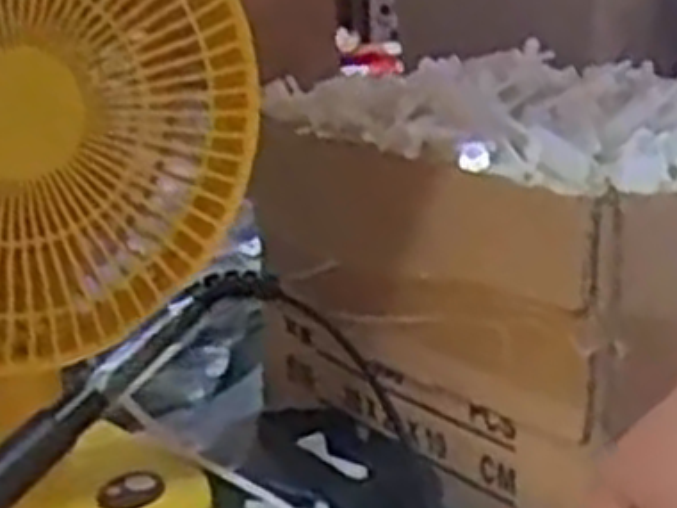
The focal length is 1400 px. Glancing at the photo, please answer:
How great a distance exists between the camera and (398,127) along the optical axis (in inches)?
27.00

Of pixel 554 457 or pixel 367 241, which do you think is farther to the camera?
pixel 367 241

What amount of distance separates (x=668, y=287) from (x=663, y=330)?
20mm

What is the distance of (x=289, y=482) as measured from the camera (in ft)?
2.35

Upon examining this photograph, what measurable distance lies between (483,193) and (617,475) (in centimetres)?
25.5

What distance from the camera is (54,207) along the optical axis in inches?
23.91

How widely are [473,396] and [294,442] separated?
0.388 ft

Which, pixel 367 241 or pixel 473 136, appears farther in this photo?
pixel 367 241

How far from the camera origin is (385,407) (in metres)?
0.73

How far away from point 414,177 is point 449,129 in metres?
0.10

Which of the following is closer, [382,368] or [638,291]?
[638,291]

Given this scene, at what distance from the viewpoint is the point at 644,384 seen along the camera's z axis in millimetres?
610

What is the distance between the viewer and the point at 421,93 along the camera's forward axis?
713 mm

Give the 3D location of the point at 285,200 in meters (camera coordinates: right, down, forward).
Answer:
(-0.028, -0.029, 0.759)

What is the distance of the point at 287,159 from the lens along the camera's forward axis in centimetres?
75.0

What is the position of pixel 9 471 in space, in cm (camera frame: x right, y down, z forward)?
(-10.6, 7.1, 46.9)

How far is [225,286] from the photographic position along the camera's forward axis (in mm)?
495

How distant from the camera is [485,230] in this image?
0.66m

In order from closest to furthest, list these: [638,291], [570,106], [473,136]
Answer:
1. [638,291]
2. [473,136]
3. [570,106]

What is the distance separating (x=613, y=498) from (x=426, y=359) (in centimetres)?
28.0

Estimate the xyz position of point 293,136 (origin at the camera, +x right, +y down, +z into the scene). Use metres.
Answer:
(-0.023, -0.062, 0.746)

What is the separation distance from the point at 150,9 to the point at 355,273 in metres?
0.23

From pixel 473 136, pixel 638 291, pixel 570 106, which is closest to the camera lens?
pixel 638 291
